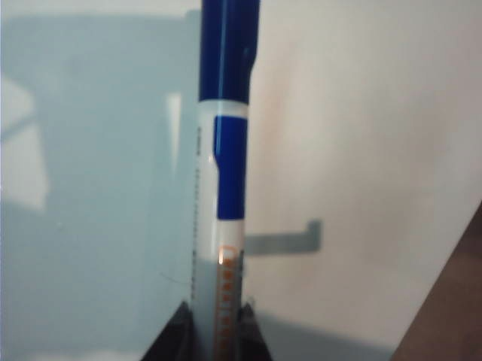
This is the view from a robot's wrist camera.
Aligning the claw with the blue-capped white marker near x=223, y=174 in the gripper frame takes 0.3 centimeters to the right and 4.1 centimeters up.
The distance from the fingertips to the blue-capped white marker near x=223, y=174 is 4.2 centimeters.
